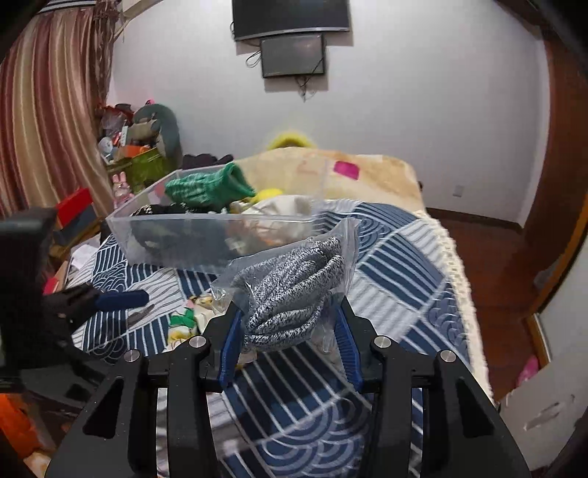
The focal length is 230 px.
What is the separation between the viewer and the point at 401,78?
1.012 meters

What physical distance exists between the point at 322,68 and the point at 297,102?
30.2cm

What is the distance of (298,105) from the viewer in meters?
1.296

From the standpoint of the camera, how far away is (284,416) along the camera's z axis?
117 mm

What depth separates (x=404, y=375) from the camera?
0.057 metres

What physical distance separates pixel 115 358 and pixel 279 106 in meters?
1.564

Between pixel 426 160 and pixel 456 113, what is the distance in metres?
0.449

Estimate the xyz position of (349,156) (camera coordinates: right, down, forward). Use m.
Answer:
(0.228, -0.321, 0.768)

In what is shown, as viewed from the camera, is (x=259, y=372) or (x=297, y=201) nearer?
(x=259, y=372)

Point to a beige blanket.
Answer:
[331, 173]

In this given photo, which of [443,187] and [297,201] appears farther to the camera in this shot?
[443,187]

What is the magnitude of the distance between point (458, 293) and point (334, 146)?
1.446 meters

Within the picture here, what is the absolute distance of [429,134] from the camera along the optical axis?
1188 mm

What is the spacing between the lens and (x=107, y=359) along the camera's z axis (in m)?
0.147

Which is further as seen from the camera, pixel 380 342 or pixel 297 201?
pixel 297 201

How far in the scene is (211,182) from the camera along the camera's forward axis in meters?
0.249

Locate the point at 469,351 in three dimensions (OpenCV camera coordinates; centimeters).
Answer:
(14.6, 8.6, 12.3)

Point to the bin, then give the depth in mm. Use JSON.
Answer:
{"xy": [206, 228], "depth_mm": 190}

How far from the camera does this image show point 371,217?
255mm
